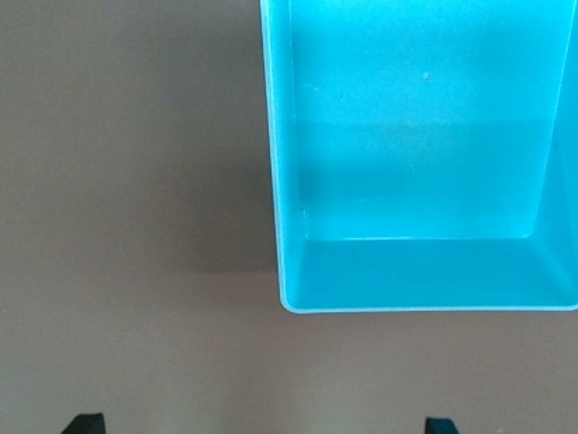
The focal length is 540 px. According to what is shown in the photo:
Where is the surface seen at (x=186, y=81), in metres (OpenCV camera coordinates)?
(-0.084, -0.111, 0.451)

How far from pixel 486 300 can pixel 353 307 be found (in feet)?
0.347

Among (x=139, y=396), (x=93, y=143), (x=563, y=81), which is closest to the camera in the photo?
(x=563, y=81)

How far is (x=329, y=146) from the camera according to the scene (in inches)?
18.47

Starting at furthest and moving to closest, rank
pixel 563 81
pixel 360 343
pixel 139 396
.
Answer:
pixel 139 396 > pixel 360 343 > pixel 563 81

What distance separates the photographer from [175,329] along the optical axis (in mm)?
567

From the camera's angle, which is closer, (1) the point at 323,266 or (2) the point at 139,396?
(1) the point at 323,266

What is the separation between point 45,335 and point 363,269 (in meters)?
0.354

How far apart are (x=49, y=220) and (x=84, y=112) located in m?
0.117

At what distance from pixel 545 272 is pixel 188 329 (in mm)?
350

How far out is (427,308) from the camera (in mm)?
418

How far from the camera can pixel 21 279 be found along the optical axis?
1.803 feet

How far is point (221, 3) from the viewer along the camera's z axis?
1.389 feet

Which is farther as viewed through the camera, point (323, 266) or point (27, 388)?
point (27, 388)

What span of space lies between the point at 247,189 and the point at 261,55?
118 millimetres

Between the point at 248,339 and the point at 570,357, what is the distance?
34.0 cm

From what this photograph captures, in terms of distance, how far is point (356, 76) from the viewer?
0.441 m

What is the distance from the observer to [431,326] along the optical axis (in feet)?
1.794

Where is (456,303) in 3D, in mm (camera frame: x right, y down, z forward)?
(132, 68, 419)

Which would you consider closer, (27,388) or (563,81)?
(563,81)

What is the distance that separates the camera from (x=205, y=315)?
55.6 cm

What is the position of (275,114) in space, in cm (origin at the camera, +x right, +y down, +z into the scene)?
(-0.9, -6.9, 36.8)

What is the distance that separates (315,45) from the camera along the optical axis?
43.3cm
